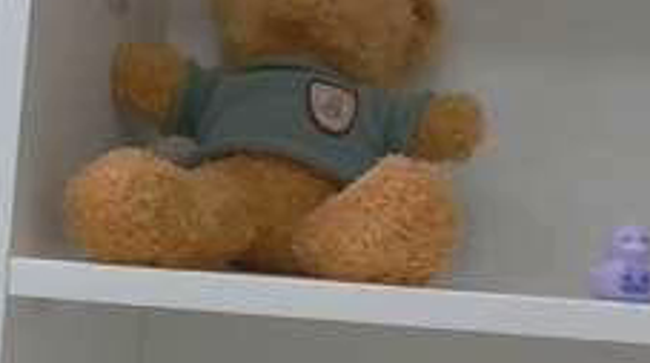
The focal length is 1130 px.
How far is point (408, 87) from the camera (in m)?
0.76
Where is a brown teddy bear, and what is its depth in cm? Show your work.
Location: (319, 175)
Opposite edges: (117, 98), (482, 125)
Span in pixels = sqrt((482 - 117)^2 + (125 - 98)^2) = 366 px
Actual span: about 21.9 cm
Distance = focal length * actual span / span in pixels = 1130 * 21.9 / 366 = 67.6 cm
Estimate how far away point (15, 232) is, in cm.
54.2
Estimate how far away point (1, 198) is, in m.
0.54
